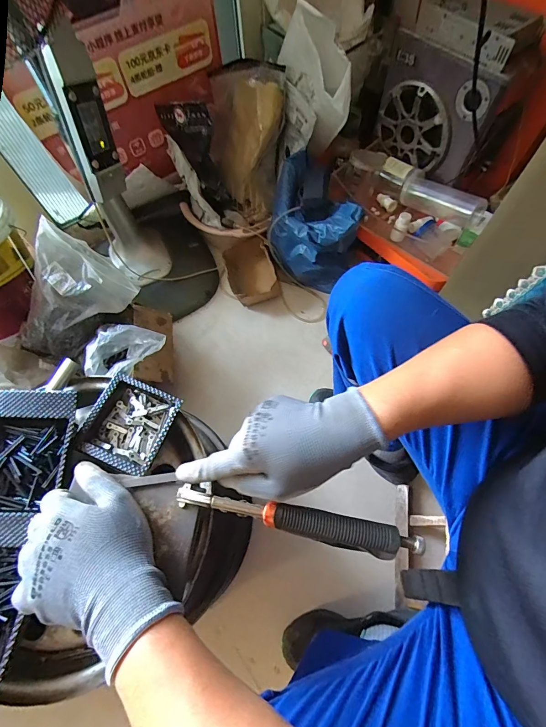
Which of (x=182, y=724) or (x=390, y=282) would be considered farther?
(x=390, y=282)

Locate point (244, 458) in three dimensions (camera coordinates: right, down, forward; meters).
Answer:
(-0.023, 0.078, 0.279)

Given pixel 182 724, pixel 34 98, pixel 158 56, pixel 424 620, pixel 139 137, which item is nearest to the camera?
pixel 182 724

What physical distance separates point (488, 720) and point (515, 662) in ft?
0.484

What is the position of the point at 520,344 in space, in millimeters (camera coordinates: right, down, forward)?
(214, -17, 295)

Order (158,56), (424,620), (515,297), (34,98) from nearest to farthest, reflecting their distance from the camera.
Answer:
(424,620), (515,297), (34,98), (158,56)

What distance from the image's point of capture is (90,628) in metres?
0.244

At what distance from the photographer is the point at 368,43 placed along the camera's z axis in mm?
790

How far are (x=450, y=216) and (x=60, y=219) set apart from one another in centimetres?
99.7

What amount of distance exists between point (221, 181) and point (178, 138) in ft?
0.496

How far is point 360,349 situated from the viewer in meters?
0.406

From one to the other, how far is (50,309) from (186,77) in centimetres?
69.4

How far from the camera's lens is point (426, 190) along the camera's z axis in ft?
2.510

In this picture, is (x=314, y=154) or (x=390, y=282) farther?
(x=314, y=154)

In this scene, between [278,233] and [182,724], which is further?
[278,233]

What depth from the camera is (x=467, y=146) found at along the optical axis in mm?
709

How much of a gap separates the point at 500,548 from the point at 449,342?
171 millimetres

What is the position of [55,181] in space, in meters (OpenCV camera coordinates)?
(-0.612, -0.513, 0.960)

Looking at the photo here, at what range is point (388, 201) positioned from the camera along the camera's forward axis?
83.3cm

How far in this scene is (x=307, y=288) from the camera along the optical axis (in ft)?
3.213

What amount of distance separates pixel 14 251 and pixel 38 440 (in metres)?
0.519

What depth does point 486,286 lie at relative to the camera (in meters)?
0.658

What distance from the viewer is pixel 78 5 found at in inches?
25.49
